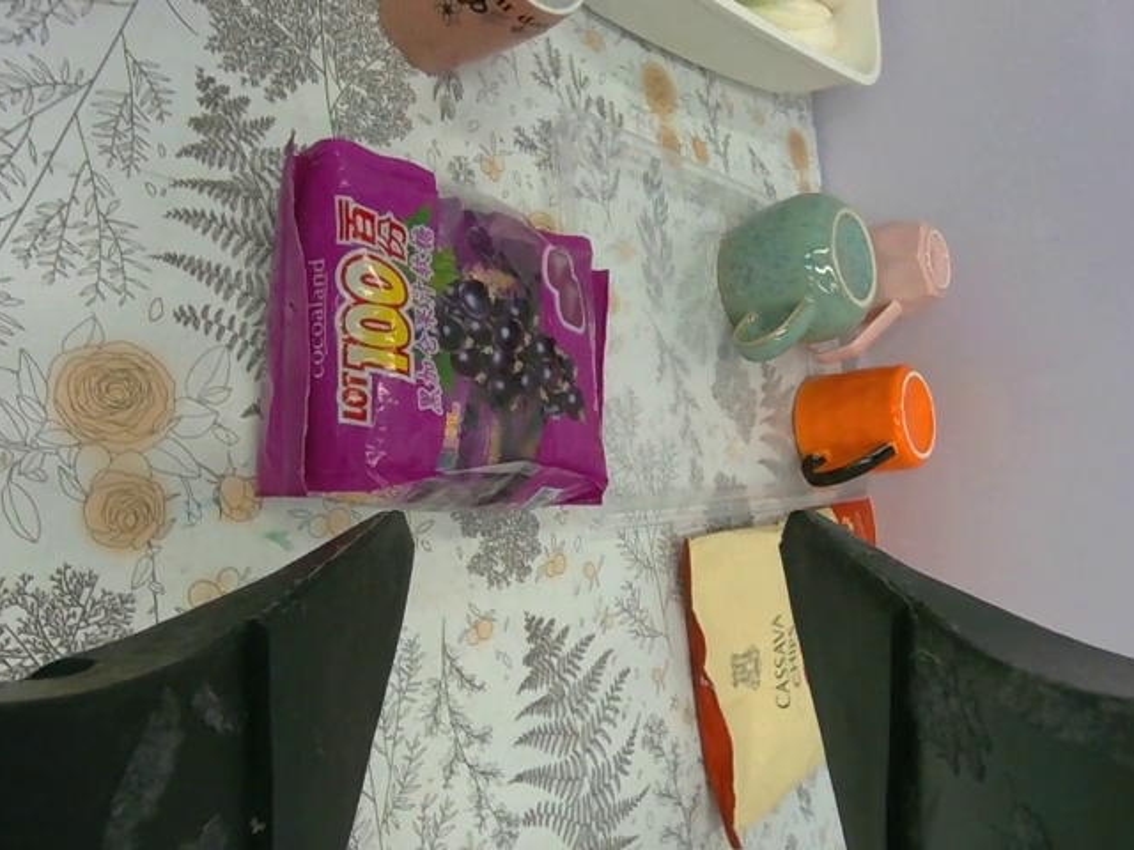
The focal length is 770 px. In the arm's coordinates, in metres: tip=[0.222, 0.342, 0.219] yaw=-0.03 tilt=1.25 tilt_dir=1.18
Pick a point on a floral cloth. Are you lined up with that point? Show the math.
Floral cloth: at (68, 128)
Where the gripper would land, going straight down: (201, 566)
Error right in the picture ≈ -0.065 m
Error up in the picture ≈ 0.151 m
Picture right, in the arm's axes = (cos(yaw), sin(yaw)) = (cos(-0.03), sin(-0.03)) = (1.000, -0.030)
Picture up, in the arm's axes = (-sin(yaw), cos(yaw)) = (0.030, 1.000)
Move = error right × picture right + error up × picture up = -0.065 × (1.000, -0.030) + 0.151 × (0.030, 1.000) = (-0.060, 0.153) m
Goal = tip + move = (0.222, 0.342) + (-0.060, 0.153) = (0.162, 0.495) m
Length of the move = √((-0.060)² + 0.153²) = 0.164 m
Lined up (within 0.02 m)? 0.164 ≥ 0.02, so no
